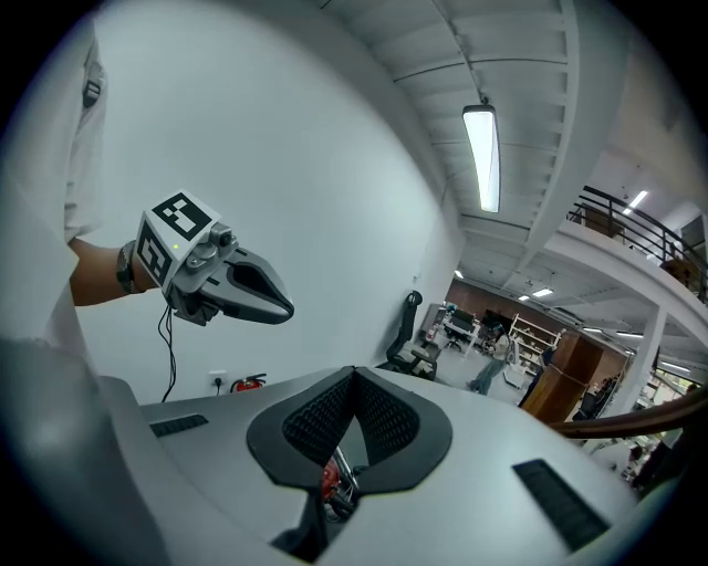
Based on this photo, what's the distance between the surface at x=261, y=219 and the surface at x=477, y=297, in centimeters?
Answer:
701 cm
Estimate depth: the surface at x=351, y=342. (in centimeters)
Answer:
141 cm
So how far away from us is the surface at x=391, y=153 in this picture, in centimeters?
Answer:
98 cm
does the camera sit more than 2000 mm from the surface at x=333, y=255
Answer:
Nope
